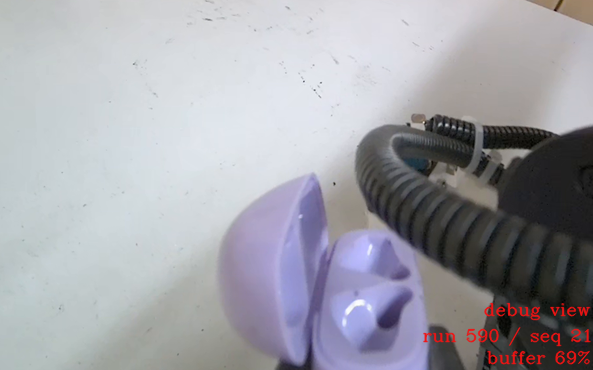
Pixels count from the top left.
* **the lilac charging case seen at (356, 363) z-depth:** 7.5 centimeters
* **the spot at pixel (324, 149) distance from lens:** 37.2 centimeters
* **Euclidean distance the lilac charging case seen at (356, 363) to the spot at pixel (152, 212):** 28.6 centimeters
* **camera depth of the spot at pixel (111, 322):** 29.5 centimeters
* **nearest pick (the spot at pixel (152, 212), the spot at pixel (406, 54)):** The spot at pixel (152, 212)
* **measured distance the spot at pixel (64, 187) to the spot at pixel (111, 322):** 11.2 centimeters
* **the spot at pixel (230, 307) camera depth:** 9.1 centimeters
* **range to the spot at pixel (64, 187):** 35.4 centimeters
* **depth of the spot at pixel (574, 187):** 8.0 centimeters
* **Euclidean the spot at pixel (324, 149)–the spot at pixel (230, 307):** 28.7 centimeters
